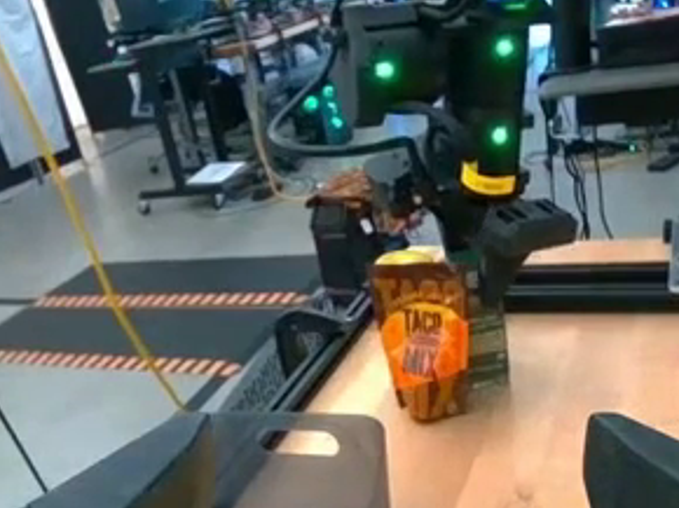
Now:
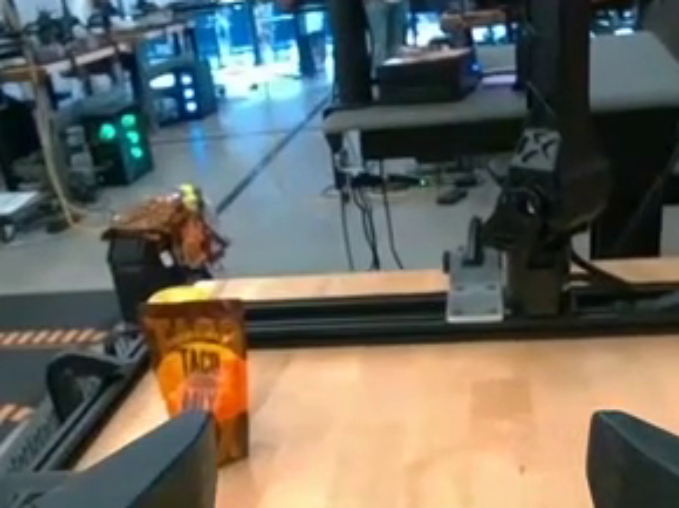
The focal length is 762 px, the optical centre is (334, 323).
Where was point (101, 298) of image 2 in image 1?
[303, 263]
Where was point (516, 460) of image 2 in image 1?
out of view
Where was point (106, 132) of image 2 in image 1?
[309, 103]
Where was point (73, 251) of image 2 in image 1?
[278, 218]
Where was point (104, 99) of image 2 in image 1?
[307, 70]
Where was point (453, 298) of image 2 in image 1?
[675, 268]
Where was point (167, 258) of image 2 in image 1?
[367, 226]
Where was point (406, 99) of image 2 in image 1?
[627, 61]
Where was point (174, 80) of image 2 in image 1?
hidden
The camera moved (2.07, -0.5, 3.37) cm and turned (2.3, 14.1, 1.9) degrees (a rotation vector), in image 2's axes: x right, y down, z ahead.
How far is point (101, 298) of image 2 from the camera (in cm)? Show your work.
Match in image 1: (303, 263)
Lens distortion: small
Without the rotation = (303, 263) rotated by (-2.3, -14.1, -1.9) degrees = (108, 296)
Shift in x = 108 - 101 = 7 px, too small to triangulate
Depth ≈ 349.9 cm
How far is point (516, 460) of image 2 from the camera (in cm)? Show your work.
Match in image 1: out of view, so can't triangulate
Depth ≈ 52.8 cm
